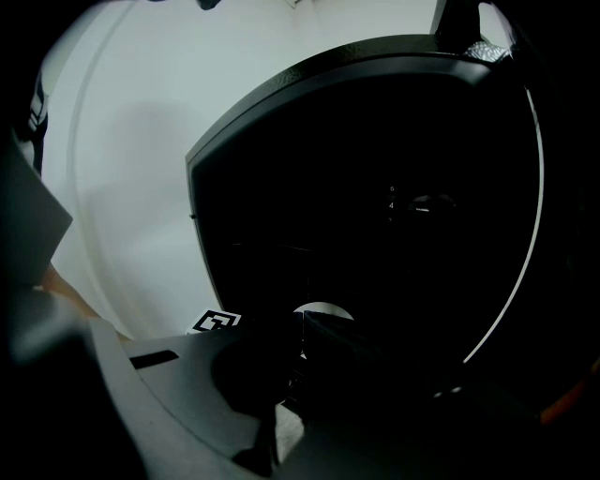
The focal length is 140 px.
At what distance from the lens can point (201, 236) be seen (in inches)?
8.74

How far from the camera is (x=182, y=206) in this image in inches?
13.40

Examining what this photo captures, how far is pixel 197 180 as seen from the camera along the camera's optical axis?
0.195 m

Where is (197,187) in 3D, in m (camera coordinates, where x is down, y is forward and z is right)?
(-0.088, 0.199, -0.177)

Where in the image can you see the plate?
(325, 307)

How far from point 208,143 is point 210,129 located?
0.018 m

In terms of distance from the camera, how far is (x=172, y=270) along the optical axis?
337 mm

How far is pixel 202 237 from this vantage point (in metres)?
0.223

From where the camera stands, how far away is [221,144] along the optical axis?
0.128 metres

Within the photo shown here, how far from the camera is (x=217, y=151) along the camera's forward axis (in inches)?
5.49

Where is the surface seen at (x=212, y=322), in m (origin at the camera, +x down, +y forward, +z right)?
(0.125, 0.177, -0.137)

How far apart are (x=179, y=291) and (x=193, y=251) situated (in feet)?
0.452

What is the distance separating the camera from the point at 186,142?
301mm
